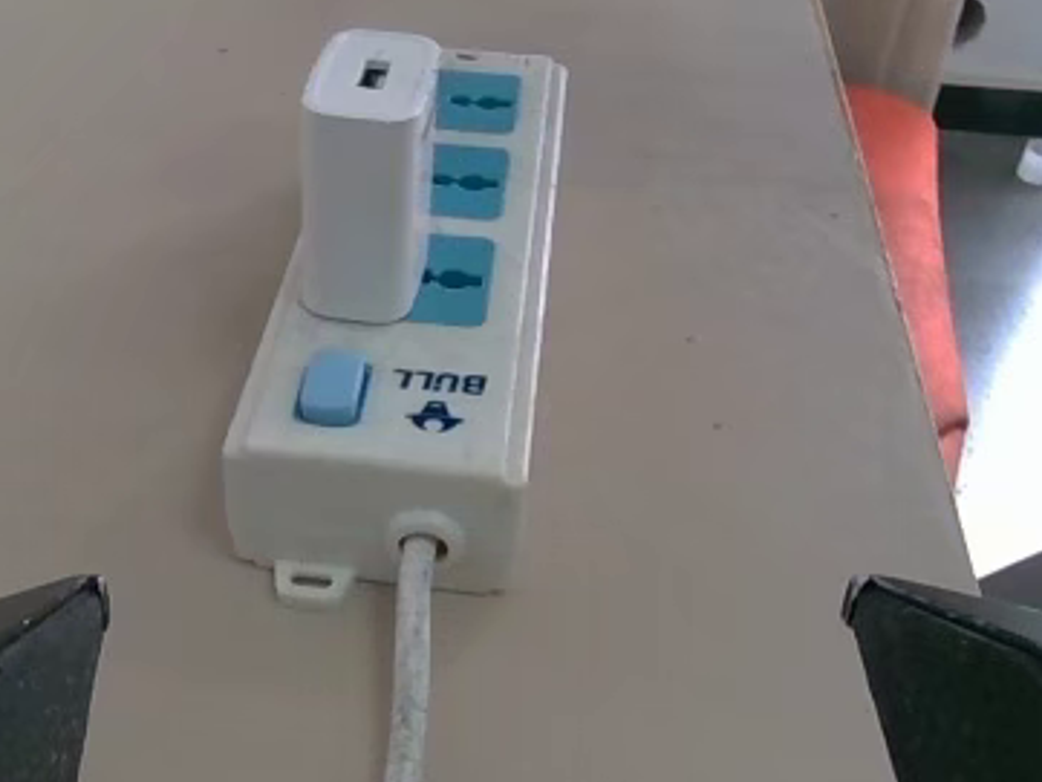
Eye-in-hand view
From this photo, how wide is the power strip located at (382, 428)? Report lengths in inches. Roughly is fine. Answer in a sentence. The breadth of the power strip located at (382, 428) is about 2 inches.
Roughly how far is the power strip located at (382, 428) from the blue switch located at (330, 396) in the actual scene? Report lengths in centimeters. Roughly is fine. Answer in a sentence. The power strip located at (382, 428) and the blue switch located at (330, 396) are 1 centimeter apart.
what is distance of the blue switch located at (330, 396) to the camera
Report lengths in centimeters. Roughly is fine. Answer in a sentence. From where the picture was taken, the blue switch located at (330, 396) is about 20 centimeters away.
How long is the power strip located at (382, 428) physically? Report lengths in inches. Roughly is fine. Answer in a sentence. From one end to the other, the power strip located at (382, 428) is roughly 4 inches.
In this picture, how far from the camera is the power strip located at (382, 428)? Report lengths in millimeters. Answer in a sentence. In camera coordinates, the power strip located at (382, 428) has a depth of 203 millimeters.
